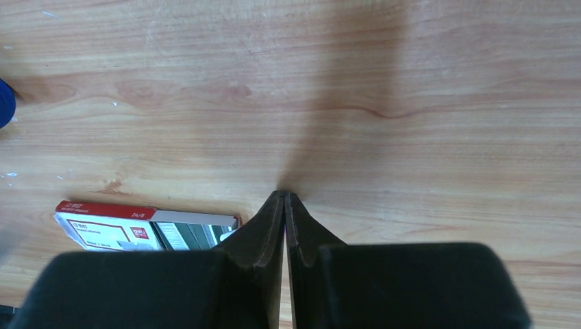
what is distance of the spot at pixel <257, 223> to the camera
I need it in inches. 3.9 in
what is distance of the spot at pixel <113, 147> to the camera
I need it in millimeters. 154 mm
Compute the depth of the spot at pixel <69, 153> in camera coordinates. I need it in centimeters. 16.5 cm
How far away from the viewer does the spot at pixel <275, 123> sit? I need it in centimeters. 12.6 cm
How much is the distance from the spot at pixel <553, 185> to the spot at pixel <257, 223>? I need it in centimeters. 11.9 cm
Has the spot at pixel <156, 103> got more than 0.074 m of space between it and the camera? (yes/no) yes
